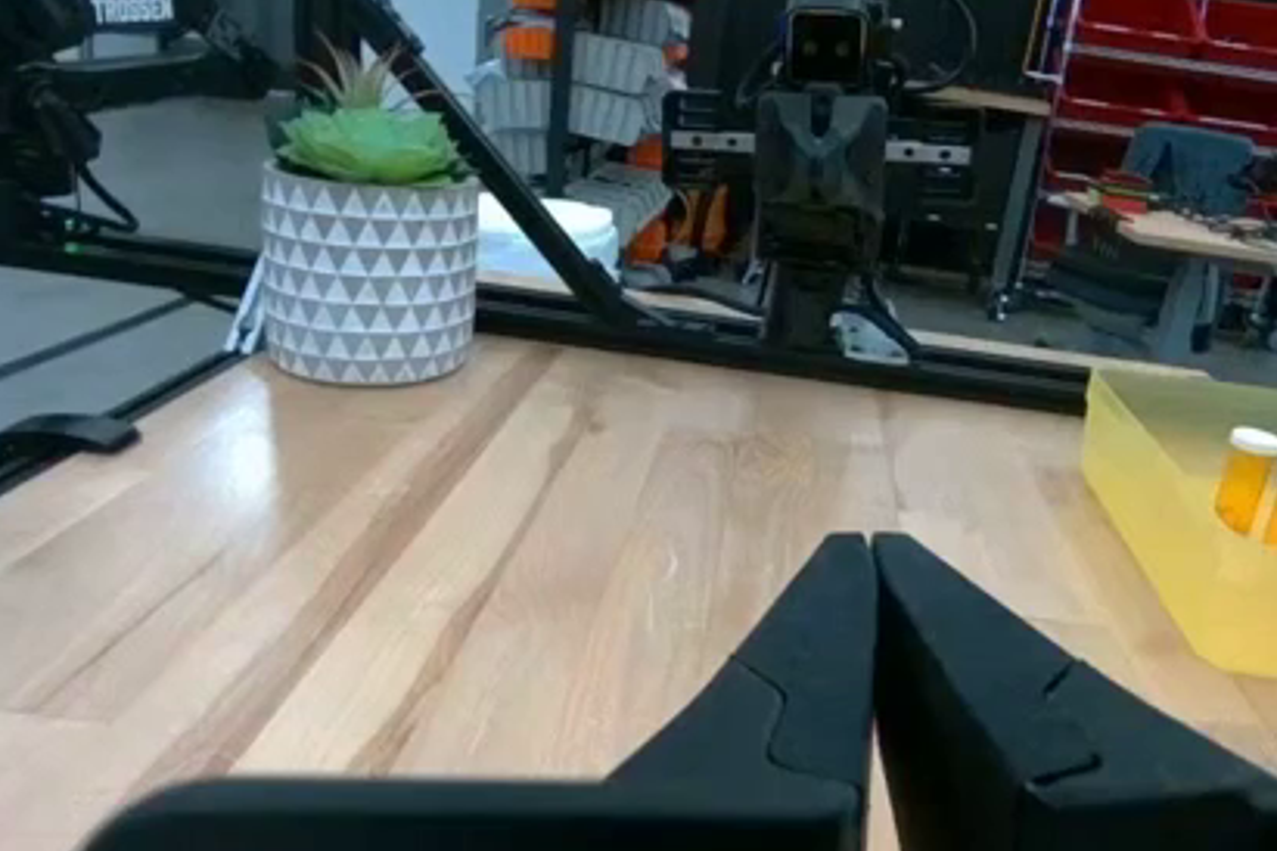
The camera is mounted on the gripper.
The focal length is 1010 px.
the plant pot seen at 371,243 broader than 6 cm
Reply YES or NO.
YES.
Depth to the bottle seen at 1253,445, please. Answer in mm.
The estimated depth of the bottle seen at 1253,445 from the camera is 562 mm.
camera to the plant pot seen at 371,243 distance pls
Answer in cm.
The plant pot seen at 371,243 lies at roughly 59.2 cm from the camera.
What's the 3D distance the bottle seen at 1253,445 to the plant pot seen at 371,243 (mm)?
The real-world distance between the bottle seen at 1253,445 and the plant pot seen at 371,243 is approximately 520 mm.
